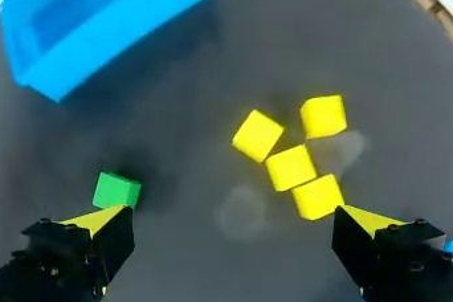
teleop here, will the yellow cube located at column 258, row 133 fit between the pads at 2 inches open? Return JSON.
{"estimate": true}
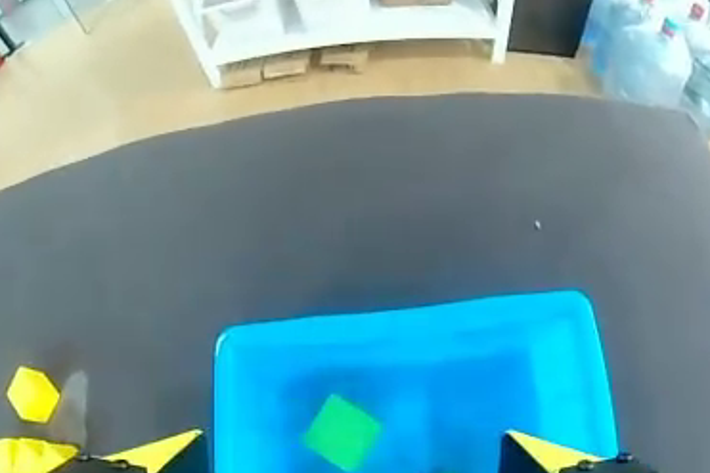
teleop here, will the small green cube located at column 341, row 433 fit between the pads at 2 inches open? Return JSON.
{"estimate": true}
